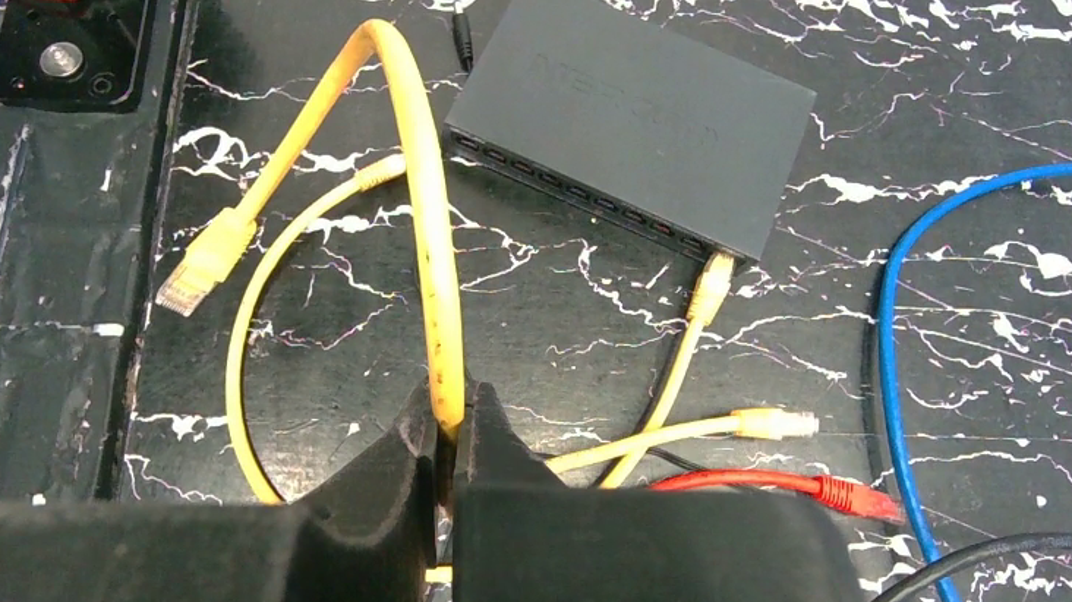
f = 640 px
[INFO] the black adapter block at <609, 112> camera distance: 11.9 in
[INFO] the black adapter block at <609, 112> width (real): 3.9 in
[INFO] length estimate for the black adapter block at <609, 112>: 6.1 in
